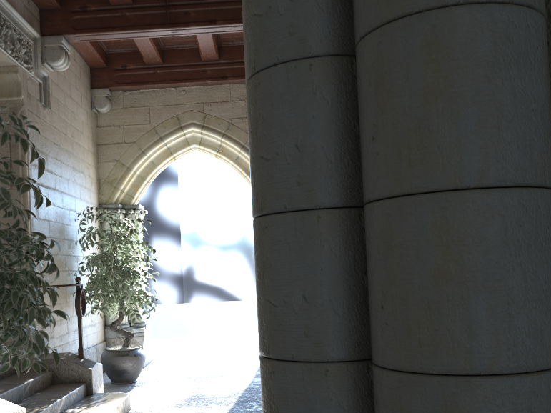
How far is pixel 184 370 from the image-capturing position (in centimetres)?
618

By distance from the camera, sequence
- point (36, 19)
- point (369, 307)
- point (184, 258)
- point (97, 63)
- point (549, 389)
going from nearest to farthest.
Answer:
1. point (549, 389)
2. point (369, 307)
3. point (36, 19)
4. point (97, 63)
5. point (184, 258)

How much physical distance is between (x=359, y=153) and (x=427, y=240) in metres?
0.22

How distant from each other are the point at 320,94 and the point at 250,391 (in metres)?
4.32

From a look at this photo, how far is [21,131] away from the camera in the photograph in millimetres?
2388

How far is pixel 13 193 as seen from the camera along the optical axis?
181 inches

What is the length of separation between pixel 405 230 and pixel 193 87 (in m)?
6.17

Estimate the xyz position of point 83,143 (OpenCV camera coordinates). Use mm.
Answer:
(-1886, -623, 6206)

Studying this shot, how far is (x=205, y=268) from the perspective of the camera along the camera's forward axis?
8446 mm

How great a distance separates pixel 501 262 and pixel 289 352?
35 centimetres

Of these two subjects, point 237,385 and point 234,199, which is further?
point 234,199

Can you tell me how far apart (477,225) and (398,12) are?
0.30 meters

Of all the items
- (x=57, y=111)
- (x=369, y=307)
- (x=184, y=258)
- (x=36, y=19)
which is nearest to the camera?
(x=369, y=307)

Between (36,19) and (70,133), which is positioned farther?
(70,133)

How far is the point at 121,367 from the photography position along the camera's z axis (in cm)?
544

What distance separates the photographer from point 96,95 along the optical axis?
21.6 ft

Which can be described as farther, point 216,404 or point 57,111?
point 57,111

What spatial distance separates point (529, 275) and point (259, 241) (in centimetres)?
41

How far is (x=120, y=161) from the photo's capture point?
21.9 feet

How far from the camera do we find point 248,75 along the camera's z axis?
108 centimetres

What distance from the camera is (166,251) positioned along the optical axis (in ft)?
27.8

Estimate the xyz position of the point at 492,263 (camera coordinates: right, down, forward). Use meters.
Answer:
(0.27, 0.07, 0.80)

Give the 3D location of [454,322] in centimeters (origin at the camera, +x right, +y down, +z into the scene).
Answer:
(22, 15, 80)
